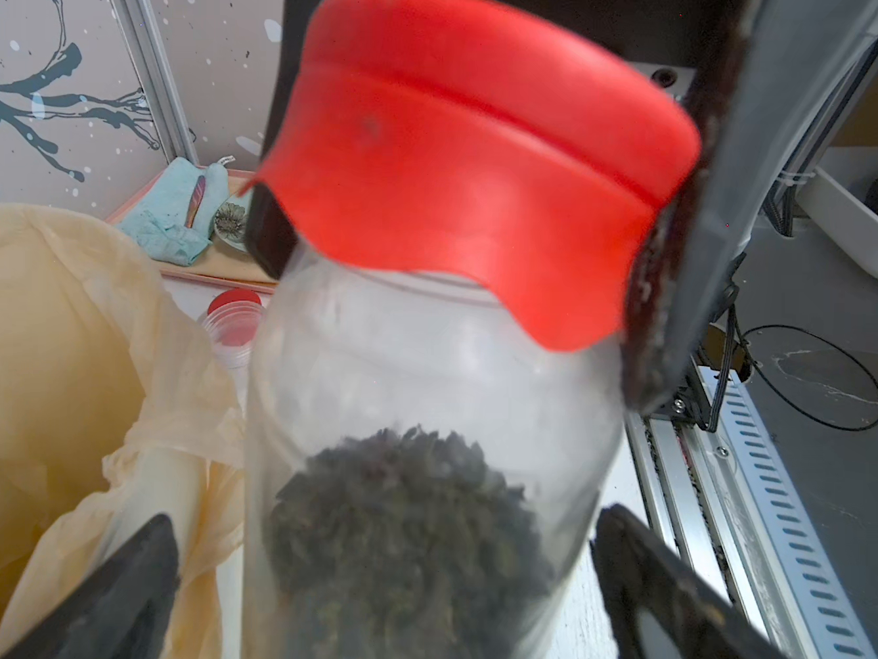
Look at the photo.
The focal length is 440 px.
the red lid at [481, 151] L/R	right
